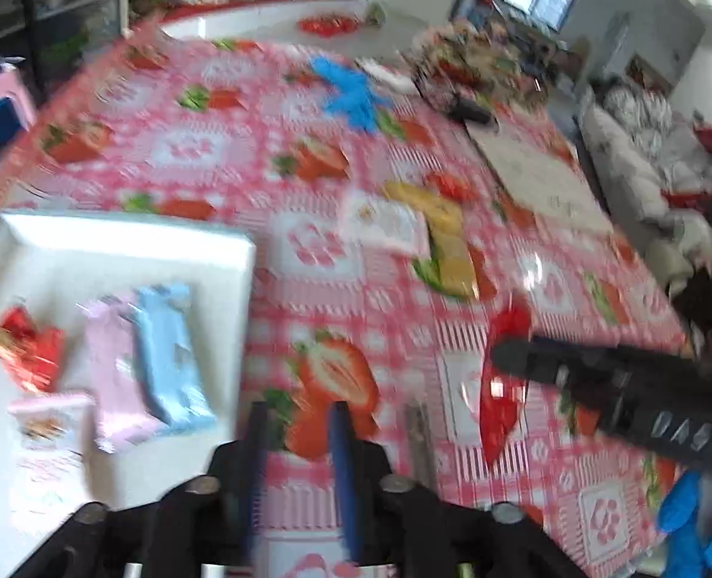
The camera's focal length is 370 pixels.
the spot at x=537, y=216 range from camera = 44 cm
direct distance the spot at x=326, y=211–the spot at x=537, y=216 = 29 cm
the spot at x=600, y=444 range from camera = 27 cm
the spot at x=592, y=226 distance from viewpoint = 48 cm
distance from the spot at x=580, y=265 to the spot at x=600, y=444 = 23 cm
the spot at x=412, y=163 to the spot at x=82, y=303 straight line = 36 cm
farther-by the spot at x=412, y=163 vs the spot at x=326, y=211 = 9 cm
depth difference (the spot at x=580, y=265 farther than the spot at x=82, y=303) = 22 cm
